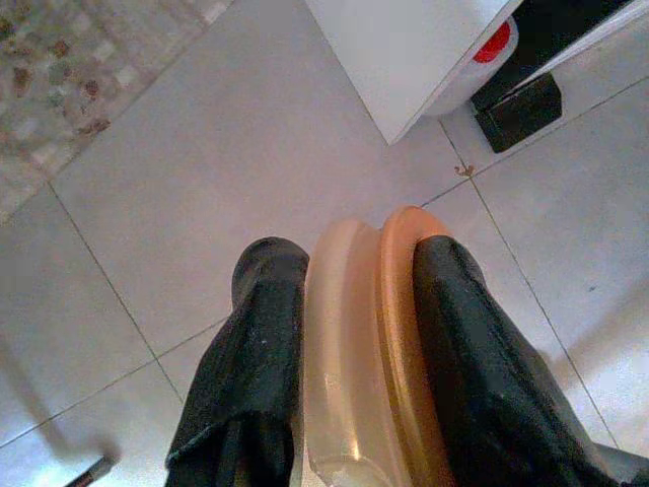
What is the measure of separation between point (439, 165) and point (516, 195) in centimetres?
12.8

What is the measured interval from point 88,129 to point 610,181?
2.697 feet

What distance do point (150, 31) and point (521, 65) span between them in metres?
0.540

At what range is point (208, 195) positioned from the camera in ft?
2.120

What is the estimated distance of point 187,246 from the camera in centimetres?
65.5

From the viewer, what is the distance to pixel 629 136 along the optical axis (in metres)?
0.615

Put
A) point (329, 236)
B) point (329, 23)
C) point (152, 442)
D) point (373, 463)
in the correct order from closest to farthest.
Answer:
point (373, 463) < point (329, 236) < point (329, 23) < point (152, 442)

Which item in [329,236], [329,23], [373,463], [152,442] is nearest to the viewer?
[373,463]

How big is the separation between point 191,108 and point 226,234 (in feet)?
0.678

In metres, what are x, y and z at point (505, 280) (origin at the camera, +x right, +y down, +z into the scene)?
(0.276, 0.059, 0.634)

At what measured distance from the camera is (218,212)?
2.124 ft

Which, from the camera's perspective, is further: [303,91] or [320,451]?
[303,91]

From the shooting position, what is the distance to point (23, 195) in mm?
655

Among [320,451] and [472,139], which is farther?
[472,139]

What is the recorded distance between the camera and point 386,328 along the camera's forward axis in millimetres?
72

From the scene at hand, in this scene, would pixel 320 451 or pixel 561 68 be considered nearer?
pixel 320 451

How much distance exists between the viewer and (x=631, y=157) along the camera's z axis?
2.025ft

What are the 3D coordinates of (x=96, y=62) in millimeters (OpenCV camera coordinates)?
(-364, -283, 632)

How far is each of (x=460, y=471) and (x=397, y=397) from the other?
1.4cm

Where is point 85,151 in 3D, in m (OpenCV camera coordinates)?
(-0.390, -0.146, 0.647)

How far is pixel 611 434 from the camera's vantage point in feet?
2.126

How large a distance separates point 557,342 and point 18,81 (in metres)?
0.944

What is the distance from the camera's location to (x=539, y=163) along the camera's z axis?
0.621 metres
